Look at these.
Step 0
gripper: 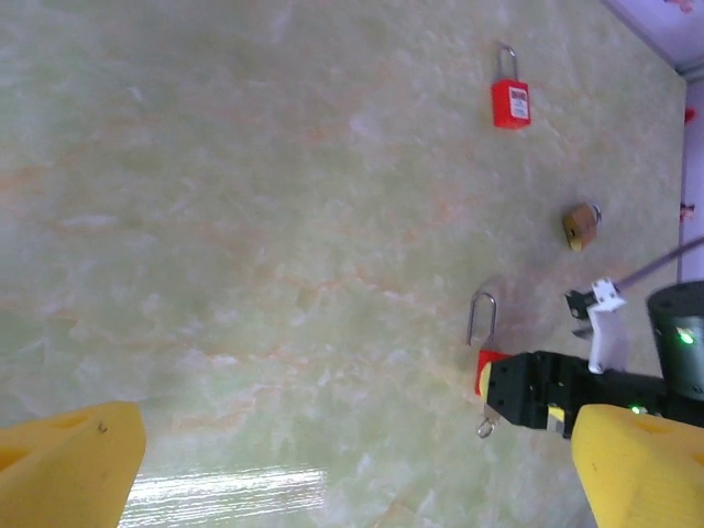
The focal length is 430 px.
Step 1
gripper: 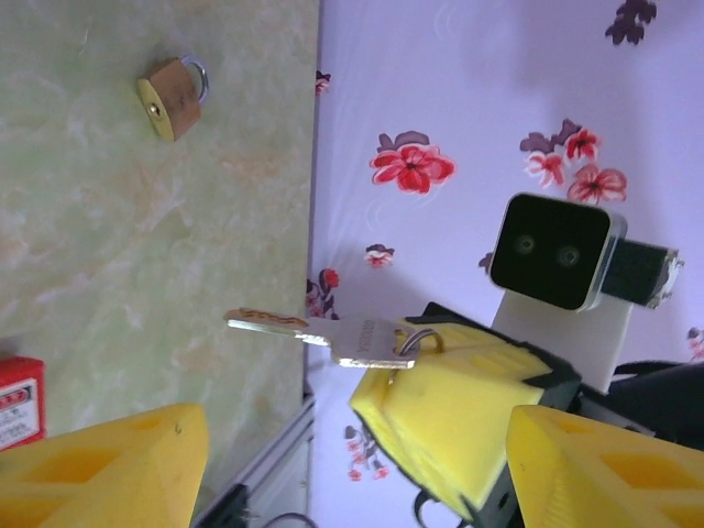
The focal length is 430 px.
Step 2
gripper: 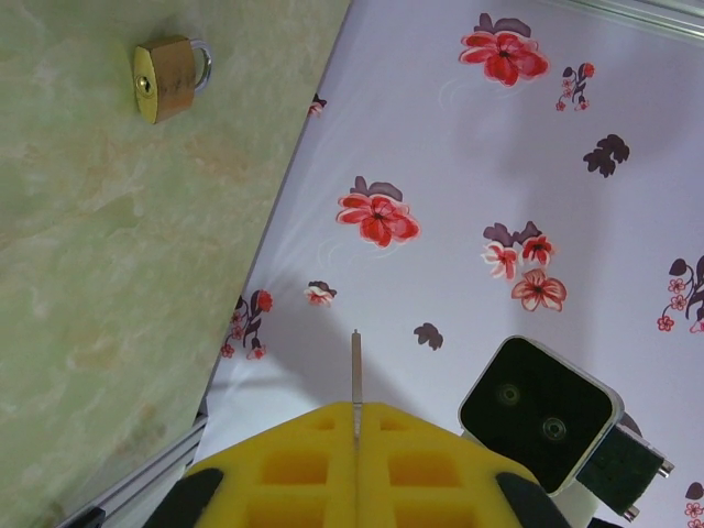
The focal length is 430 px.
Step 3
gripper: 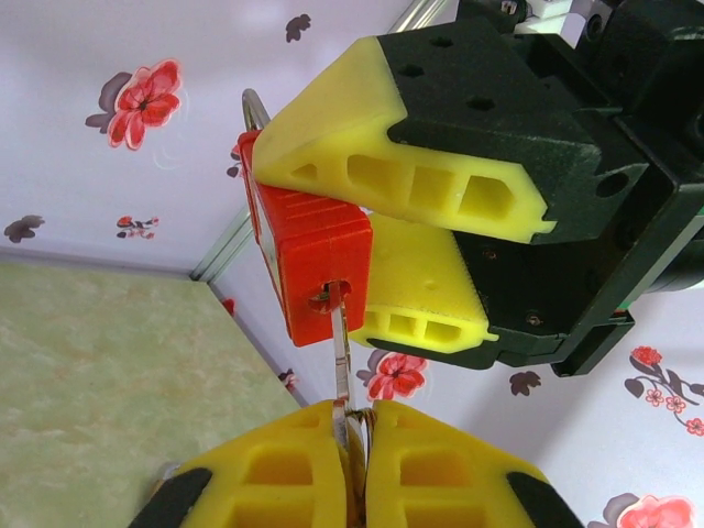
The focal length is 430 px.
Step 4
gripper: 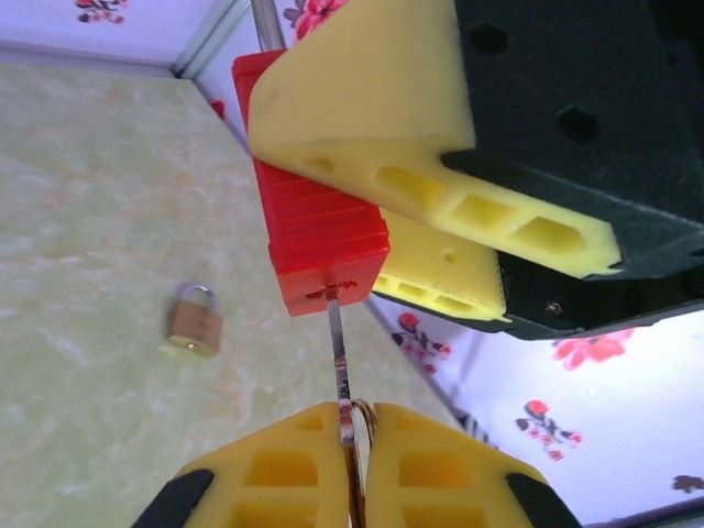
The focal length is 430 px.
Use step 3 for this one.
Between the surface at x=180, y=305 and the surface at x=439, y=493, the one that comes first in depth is the surface at x=439, y=493.
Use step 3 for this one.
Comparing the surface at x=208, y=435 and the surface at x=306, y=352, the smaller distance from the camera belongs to the surface at x=208, y=435.
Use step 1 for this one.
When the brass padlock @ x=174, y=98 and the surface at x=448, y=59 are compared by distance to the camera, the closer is the brass padlock @ x=174, y=98.
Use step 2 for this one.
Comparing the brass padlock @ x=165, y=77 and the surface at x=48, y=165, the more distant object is the brass padlock @ x=165, y=77.
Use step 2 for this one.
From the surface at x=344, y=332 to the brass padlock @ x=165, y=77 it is 42.7 cm.
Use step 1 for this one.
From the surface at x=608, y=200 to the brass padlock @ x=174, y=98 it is 52.3 cm.
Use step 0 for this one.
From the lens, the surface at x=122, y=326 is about 27.1 cm away.
